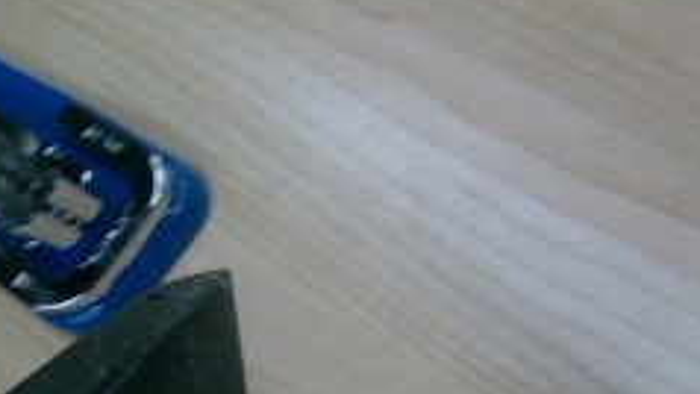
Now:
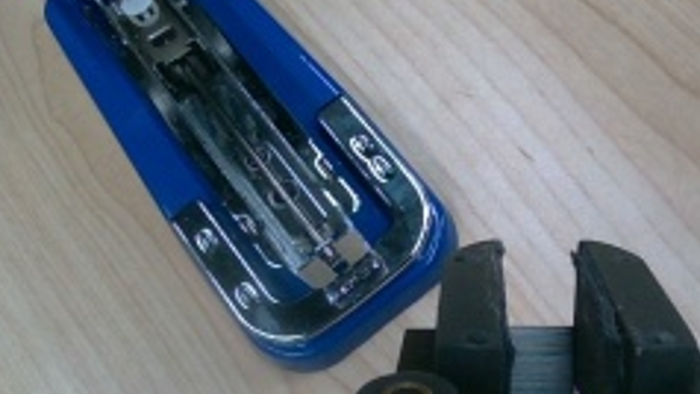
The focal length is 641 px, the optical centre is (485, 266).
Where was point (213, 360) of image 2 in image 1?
[25, 355]
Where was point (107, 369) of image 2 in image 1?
out of view
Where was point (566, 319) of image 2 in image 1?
[314, 228]
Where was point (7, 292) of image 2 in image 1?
out of view
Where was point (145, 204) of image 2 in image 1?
out of view
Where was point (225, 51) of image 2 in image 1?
out of view
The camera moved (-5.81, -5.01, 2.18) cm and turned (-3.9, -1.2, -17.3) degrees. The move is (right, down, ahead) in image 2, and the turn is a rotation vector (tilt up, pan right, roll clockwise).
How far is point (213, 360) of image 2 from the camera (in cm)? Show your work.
Match in image 1: (25, 355)
Lens distortion: small
Corrected for the turn = (25, 355) rotated by (3.9, 1.2, 17.3) degrees = (46, 174)
Shift in y = 174 - 360 = -186 px
Pixels from centre = 174 - 266 = -92 px
Depth = (focal length × move down - pixels from centre × move ahead) / shift = (641 × (-5.01) - (-92) × 2.18) / (-186) = (-3211.41 - (-200.56)) / (-186) = -3010.85 / (-186) = 16.2 cm
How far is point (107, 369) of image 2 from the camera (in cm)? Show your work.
Match in image 1: out of view, so can't triangulate
Depth ≈ 16.1 cm
